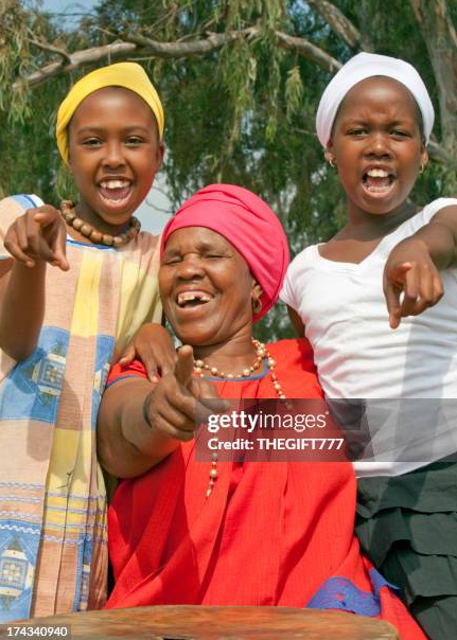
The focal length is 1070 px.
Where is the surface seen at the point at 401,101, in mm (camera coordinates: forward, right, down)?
(3075, 499, -632)

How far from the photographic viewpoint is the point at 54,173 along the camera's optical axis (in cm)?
960

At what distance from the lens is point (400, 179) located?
306 centimetres

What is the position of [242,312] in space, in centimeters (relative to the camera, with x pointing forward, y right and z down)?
(315, 4, -2)

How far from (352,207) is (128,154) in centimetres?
70

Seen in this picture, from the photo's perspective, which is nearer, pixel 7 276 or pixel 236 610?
pixel 236 610

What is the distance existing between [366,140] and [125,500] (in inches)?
48.2

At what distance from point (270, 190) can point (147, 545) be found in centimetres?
772

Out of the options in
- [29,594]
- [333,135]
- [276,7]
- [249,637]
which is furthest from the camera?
[276,7]

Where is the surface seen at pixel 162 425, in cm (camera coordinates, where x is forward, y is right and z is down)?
(218, -13, 22)

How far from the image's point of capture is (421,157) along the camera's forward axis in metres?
3.14

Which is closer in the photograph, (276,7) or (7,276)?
(7,276)

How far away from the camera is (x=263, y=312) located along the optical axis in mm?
3340

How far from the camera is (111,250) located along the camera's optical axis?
306 cm

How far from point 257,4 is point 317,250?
544cm

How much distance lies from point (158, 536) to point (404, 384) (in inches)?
30.3

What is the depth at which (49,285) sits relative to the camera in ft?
9.60

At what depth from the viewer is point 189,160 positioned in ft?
31.6

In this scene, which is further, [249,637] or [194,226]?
[194,226]

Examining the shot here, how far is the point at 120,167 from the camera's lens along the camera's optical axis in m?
3.05

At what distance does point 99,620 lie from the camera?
7.08ft

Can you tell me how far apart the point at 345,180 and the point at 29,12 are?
548 cm

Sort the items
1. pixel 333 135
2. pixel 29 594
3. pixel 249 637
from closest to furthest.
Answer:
pixel 249 637
pixel 29 594
pixel 333 135
